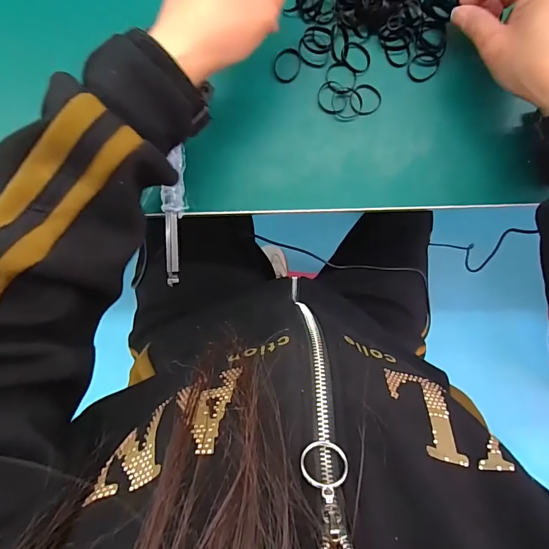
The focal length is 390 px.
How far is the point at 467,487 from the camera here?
0.183 meters

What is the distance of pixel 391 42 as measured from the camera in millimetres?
331

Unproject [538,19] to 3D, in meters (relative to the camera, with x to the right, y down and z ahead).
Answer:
(0.177, -0.171, 0.243)

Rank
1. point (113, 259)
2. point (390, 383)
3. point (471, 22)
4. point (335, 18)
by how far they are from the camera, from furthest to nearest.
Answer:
point (335, 18) → point (471, 22) → point (113, 259) → point (390, 383)

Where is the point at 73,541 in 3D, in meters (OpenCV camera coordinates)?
(-0.083, 0.111, 0.171)

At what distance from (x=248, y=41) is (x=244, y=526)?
0.253m

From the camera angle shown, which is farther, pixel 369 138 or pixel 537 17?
pixel 369 138

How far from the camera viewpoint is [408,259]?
0.592 meters

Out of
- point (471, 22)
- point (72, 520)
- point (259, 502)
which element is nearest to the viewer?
point (259, 502)

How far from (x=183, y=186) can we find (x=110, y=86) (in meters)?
0.132

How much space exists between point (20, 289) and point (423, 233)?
1.761 ft

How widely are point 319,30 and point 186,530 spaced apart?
35.9 cm

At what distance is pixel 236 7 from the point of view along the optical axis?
22.3cm

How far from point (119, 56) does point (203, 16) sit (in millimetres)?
53

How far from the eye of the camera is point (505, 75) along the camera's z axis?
0.873ft

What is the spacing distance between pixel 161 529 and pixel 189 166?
0.284 m

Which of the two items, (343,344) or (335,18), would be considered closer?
(343,344)

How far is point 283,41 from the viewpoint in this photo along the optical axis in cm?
33.1

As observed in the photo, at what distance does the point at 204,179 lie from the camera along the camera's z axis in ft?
1.164

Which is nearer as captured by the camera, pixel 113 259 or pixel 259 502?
pixel 259 502

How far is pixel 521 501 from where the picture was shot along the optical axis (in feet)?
0.581

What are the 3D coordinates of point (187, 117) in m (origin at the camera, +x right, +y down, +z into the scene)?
(-0.055, -0.101, 0.248)

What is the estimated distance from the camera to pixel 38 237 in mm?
216
